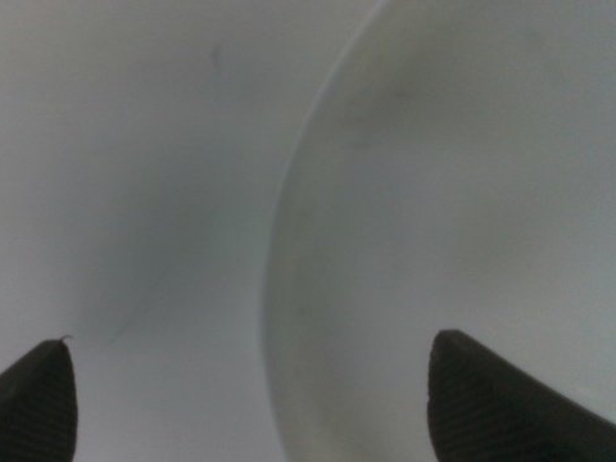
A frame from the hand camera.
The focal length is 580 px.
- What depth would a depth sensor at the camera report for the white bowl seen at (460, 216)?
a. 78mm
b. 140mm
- b
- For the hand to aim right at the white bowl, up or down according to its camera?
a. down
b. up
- b
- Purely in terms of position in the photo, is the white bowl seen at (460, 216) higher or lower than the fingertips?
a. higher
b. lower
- a
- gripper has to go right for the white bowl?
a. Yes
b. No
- a
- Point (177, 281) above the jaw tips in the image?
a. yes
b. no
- a
